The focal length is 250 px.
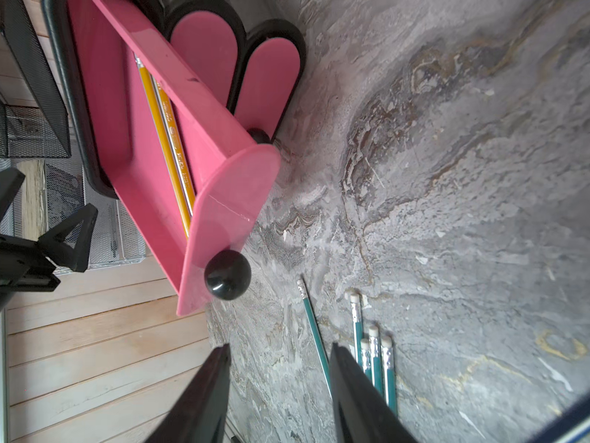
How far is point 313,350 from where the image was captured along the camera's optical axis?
26.9 cm

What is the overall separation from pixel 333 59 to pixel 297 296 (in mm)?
224

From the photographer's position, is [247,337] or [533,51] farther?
[247,337]

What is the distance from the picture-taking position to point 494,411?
13.7 centimetres

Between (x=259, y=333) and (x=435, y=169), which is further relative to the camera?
(x=259, y=333)

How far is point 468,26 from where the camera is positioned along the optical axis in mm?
129

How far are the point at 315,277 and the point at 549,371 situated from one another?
0.166 m

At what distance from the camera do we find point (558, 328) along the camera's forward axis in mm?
114

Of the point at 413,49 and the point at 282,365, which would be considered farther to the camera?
the point at 282,365

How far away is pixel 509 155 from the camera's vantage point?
12.2cm

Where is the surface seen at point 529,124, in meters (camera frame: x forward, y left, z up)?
(0.115, -0.103, 0.040)

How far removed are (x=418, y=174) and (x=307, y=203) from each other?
117mm

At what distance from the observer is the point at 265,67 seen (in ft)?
0.624

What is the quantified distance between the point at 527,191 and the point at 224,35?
7.42 inches

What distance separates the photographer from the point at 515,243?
12.3cm

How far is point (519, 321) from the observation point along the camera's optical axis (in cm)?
12.5

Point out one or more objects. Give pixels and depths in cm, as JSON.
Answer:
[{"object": "round black knob", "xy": [227, 275], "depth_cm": 14.9}]

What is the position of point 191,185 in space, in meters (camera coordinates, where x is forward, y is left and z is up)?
(0.193, 0.083, 0.027)
